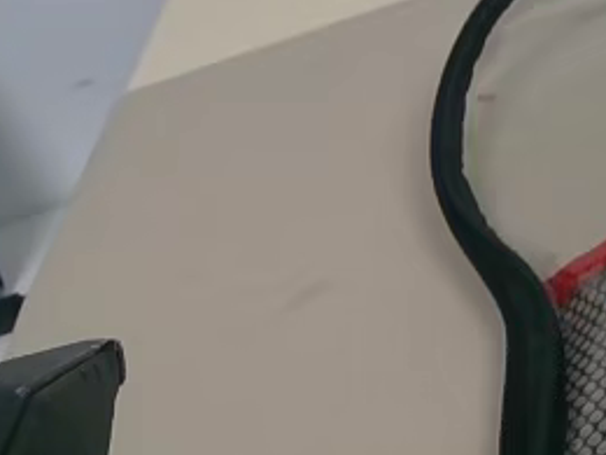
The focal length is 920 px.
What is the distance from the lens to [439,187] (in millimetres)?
327

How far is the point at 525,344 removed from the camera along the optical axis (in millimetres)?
249

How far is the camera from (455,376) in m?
0.268

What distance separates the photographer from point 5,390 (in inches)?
3.09

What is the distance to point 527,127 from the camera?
0.358 m

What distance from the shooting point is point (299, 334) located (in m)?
0.314

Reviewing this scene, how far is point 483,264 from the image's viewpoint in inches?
11.34

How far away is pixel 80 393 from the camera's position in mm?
89

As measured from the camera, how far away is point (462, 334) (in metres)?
0.281
